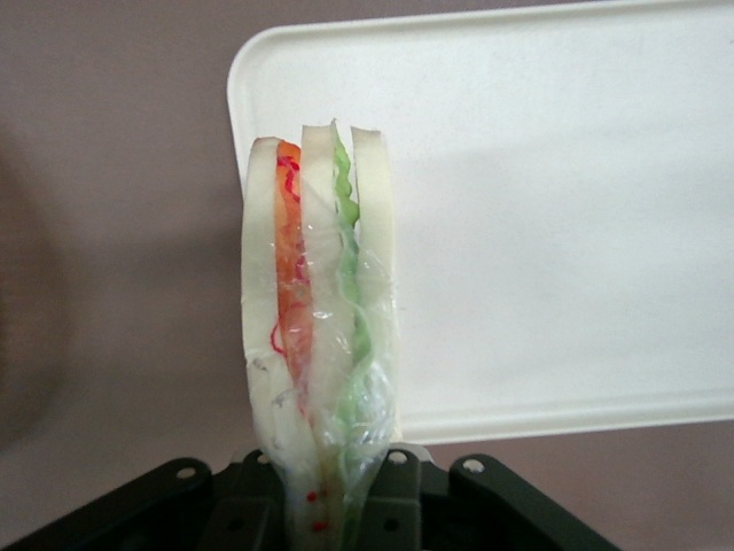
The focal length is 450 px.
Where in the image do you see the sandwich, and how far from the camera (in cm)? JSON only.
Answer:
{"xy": [319, 334], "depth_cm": 12.5}

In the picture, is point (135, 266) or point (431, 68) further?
point (135, 266)

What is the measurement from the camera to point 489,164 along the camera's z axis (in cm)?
27.4

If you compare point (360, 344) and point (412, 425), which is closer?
point (360, 344)

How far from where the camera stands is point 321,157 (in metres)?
0.142

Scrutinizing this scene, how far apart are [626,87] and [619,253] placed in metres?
0.102

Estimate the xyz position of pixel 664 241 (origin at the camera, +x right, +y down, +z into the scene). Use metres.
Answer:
(0.194, -0.026, 0.291)

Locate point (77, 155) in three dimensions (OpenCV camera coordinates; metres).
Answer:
(-0.179, -0.077, 0.270)

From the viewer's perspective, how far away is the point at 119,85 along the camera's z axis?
10.21 inches

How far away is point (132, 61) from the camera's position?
0.839 ft

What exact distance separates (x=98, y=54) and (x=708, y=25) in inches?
13.77

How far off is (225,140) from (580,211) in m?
0.227

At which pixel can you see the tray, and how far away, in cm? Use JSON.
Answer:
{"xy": [551, 208], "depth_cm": 28.3}

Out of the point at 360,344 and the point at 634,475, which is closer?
the point at 360,344

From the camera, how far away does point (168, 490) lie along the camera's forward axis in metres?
0.104

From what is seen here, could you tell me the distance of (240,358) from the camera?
0.313m

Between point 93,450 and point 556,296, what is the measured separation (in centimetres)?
35.8

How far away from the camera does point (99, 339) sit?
307mm

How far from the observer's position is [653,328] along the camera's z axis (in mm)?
310
